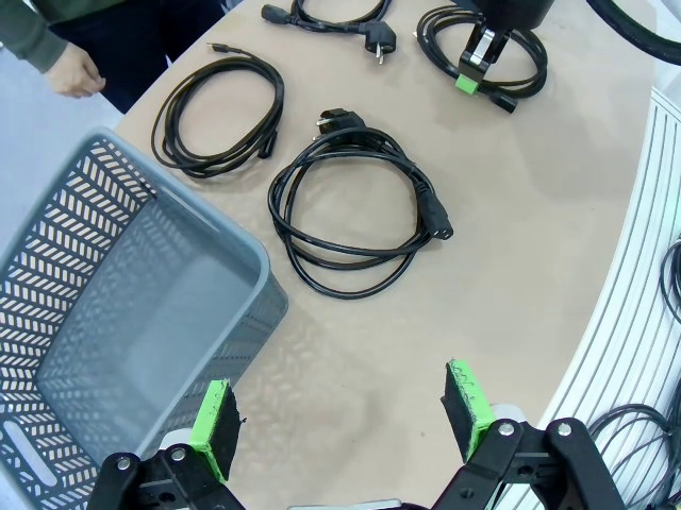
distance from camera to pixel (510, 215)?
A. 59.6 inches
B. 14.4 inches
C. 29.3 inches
B
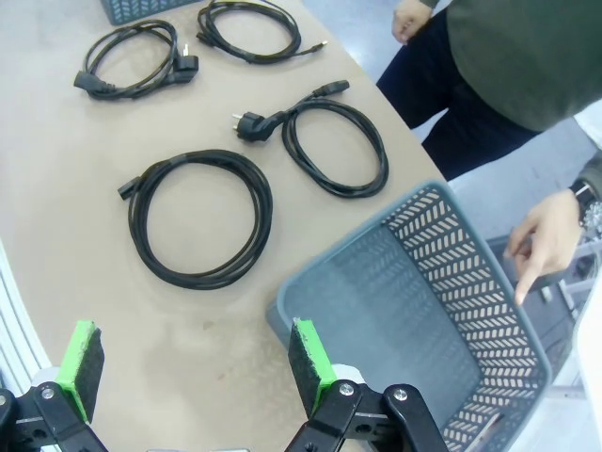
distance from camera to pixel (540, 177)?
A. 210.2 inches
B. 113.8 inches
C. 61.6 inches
C
